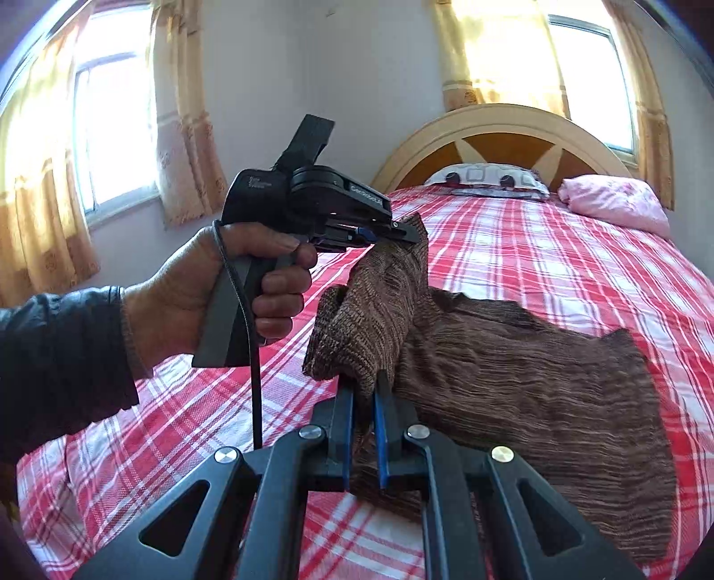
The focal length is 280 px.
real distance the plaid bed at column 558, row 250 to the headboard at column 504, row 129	115 cm.
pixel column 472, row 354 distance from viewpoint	25 cm.
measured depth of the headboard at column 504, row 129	114 cm.
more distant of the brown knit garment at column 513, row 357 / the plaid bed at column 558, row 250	The plaid bed.
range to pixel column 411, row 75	128 cm.
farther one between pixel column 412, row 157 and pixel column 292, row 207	Pixel column 412, row 157.
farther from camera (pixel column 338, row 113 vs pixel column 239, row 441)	Pixel column 338, row 113.
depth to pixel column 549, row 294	34 cm.
